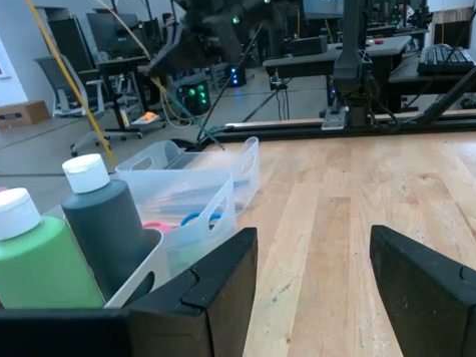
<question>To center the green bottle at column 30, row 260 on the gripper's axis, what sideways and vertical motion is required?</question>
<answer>left: 16.0cm; down: 5.6cm</answer>
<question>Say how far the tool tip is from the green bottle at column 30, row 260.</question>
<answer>approximately 18.2cm</answer>
